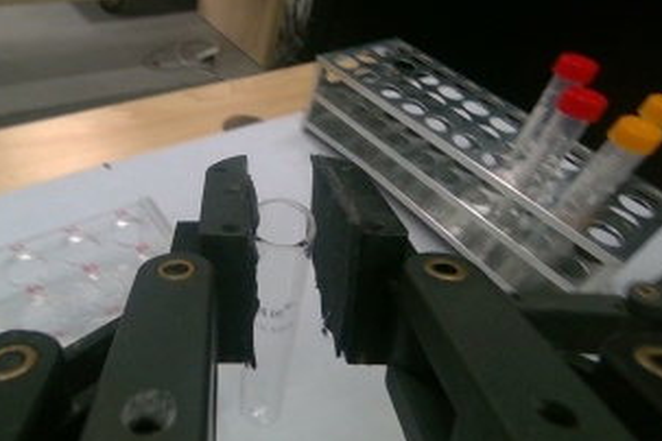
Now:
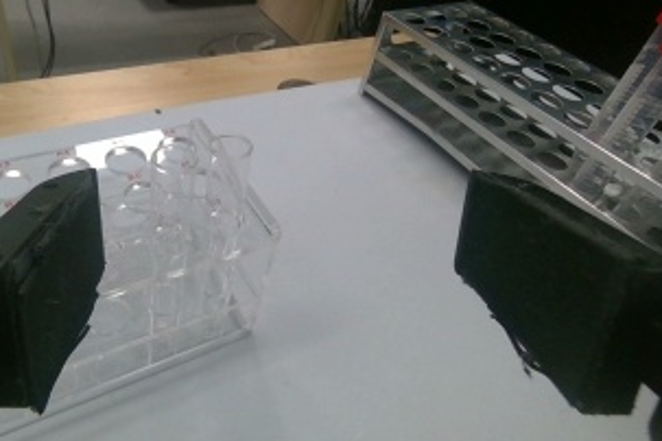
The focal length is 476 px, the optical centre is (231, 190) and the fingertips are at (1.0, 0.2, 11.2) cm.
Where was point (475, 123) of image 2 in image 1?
[405, 162]
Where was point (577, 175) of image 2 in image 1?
[498, 209]
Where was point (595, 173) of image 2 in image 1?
[511, 207]
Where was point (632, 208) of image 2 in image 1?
[544, 238]
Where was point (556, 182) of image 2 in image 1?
[477, 216]
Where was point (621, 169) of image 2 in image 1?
[528, 204]
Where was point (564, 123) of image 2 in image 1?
[481, 164]
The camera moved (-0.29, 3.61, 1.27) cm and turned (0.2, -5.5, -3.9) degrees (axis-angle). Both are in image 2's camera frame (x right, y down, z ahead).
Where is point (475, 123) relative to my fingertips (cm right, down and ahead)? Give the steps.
Same point in image 1: (405, 162)
Lens distortion: small
With the camera's turn undone = (405, 162) rotated by (-0.2, 5.5, 3.9) degrees = (460, 177)
Parallax in y = 177 - 123 = 54 px
Pixels from centre = 177 - 190 = -13 px
Depth = (focal length × move down - pixels from centre × move ahead) / parallax = (476 × 3.61 - (-13) × 1.27) / 54 = (1718.36 - (-16.51)) / 54 = 1734.87 / 54 = 32.1 cm
Right of the camera = (x - centre x) × depth / focal length = (475 - 231) × 32.1 / 476 = 16.5 cm
Down from the camera = (y - centre y) × depth / focal length = (123 - 190) × 32.1 / 476 = -4.5 cm
Offset = (right, down, depth) - fingertips = (16.5, -4.5, 32.1) - (1.0, 0.2, 11.2) = (15.5, -4.7, 20.9) cm
Between the fingers? no
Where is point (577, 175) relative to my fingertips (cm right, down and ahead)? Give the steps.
Same point in image 1: (498, 209)
Lens distortion: small
With the camera's turn undone = (498, 209) rotated by (-0.2, 5.5, 3.9) degrees = (560, 233)
Parallax in y = 233 - 175 = 58 px
Pixels from centre = 233 - 190 = 43 px
Depth = (focal length × move down - pixels from centre × move ahead) / parallax = (476 × 3.61 - 43 × 1.27) / 58 = (1718.36 - 54.61) / 58 = 1663.75 / 58 = 28.7 cm
Right of the camera ≈ 21.1 cm
Down from the camera ≈ -0.9 cm
Offset = (right, down, depth) - fingertips = (21.1, -0.9, 28.7) - (1.0, 0.2, 11.2) = (20.1, -1.1, 17.5) cm
Between the fingers? no
